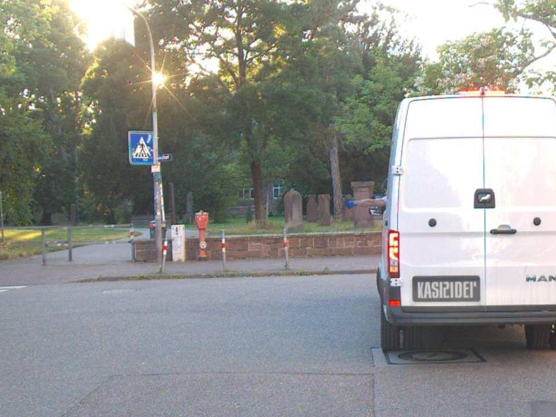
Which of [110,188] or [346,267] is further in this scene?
[110,188]

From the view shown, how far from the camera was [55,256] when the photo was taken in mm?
29798

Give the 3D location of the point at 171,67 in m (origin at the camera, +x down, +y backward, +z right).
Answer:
(-5.95, -42.51, -4.66)

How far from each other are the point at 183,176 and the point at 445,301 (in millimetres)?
60840

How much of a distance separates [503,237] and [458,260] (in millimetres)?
483

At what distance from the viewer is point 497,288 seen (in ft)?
29.1

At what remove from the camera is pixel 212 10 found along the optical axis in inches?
1624

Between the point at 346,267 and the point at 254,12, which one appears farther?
the point at 254,12

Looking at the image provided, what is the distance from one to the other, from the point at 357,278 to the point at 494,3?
7.75m

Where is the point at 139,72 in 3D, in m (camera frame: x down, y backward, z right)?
(-5.59, -41.41, -5.91)

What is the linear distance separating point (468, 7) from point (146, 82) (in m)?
20.6

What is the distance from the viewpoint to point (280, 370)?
8.97 metres

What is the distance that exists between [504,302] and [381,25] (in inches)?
2367

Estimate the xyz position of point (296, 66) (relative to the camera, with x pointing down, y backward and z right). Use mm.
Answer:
(-5964, -41771, 844)

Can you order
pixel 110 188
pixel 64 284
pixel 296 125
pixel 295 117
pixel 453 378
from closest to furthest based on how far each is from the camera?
pixel 453 378
pixel 64 284
pixel 296 125
pixel 295 117
pixel 110 188

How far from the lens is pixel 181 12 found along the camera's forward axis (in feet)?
135

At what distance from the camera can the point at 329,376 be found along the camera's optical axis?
8.61 meters

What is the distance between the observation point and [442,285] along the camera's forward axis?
353 inches

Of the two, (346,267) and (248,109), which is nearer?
(346,267)

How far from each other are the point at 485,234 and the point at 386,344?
1.74 m

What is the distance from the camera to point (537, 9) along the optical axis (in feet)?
76.1

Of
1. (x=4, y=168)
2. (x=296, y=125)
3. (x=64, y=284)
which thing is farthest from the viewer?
(x=296, y=125)

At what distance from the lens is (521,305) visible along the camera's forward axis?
8841 millimetres
